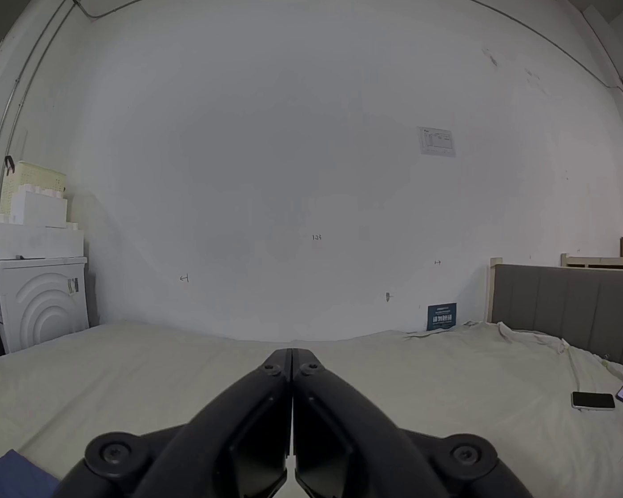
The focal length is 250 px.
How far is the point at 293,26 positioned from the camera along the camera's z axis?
3.789 feet

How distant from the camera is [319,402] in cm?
7.2

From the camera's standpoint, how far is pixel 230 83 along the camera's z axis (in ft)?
3.729

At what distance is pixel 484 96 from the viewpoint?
1190mm

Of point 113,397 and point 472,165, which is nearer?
point 113,397

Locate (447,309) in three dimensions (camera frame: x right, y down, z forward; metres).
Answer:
(0.706, 0.317, 1.173)

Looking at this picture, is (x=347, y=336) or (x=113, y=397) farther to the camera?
(x=347, y=336)

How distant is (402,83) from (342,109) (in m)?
0.428

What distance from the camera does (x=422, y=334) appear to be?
107.9 cm

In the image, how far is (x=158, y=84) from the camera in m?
1.120

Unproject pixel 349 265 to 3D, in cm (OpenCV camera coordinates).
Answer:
(17.5, 7.8, 115.6)

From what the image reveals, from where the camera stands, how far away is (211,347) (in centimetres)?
91.5

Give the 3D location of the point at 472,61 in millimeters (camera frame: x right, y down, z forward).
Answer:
(1144, -1267, 1186)

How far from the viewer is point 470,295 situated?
1.179 meters

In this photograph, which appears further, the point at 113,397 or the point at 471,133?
the point at 471,133

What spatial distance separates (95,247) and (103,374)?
3.101 feet

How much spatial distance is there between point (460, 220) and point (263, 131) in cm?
111.3

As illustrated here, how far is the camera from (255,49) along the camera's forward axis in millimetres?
1144

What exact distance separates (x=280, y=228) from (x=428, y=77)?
1.268 meters

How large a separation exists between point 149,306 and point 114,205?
611 mm

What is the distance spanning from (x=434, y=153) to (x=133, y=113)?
68.96 inches
